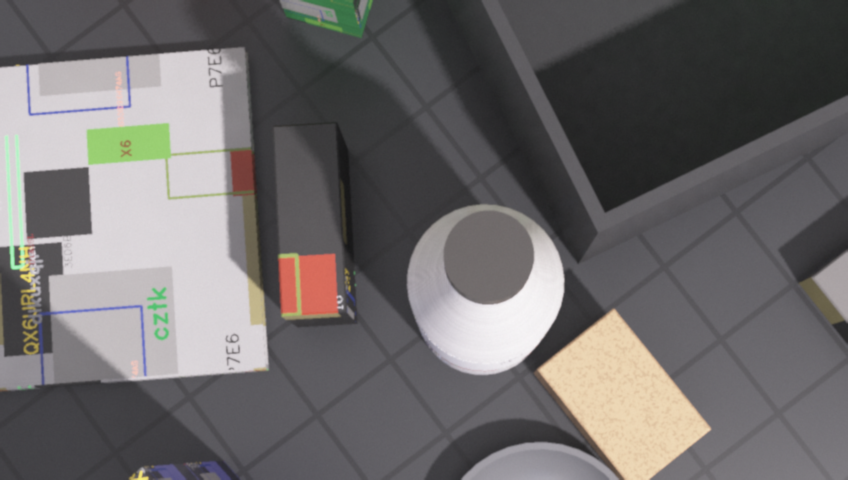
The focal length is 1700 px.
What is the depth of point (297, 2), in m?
0.766
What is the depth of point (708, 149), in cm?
79.0
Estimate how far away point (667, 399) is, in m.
0.737
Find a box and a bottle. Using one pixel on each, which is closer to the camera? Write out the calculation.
Box: at (621, 400), depth ≈ 73.7 cm
Bottle: at (484, 287), depth ≈ 55.6 cm
Depths: 55.6 < 73.7
Answer: bottle
